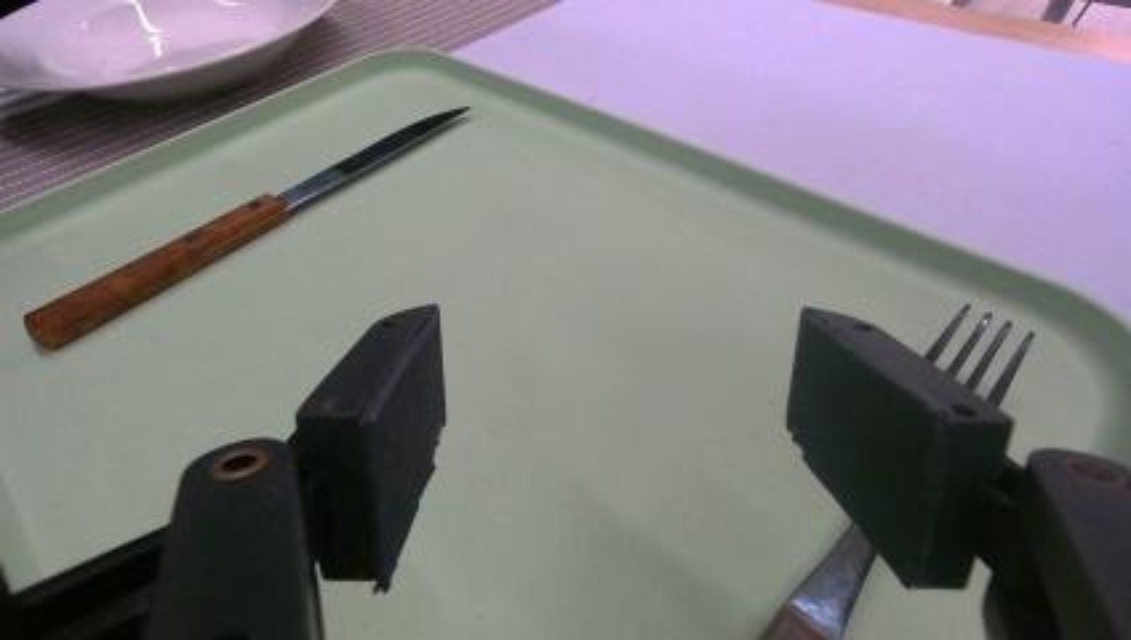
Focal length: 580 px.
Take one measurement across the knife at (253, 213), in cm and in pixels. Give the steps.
Physical size ≈ 18.6 cm
Edge pixels: (33, 336), (432, 115)
Apparent size = √((432 − 33)² + (336 − 115)²) = 456 px
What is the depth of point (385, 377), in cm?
7.7
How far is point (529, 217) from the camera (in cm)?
24.2
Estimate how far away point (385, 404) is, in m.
0.073
